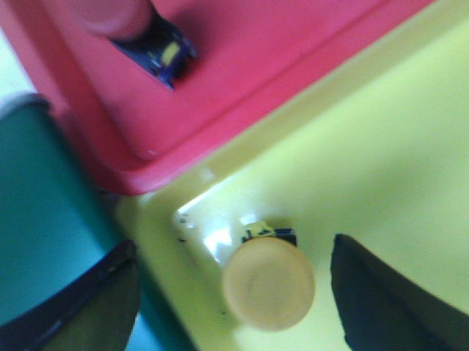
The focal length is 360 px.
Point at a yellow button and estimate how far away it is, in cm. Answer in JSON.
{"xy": [267, 284], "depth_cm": 14.9}
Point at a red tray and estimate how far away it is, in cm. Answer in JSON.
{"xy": [137, 131], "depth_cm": 24.2}
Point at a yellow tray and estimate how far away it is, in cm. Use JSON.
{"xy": [362, 157], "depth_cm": 21.9}
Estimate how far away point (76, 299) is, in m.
0.081
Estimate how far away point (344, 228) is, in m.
0.218
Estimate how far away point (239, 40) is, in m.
0.237
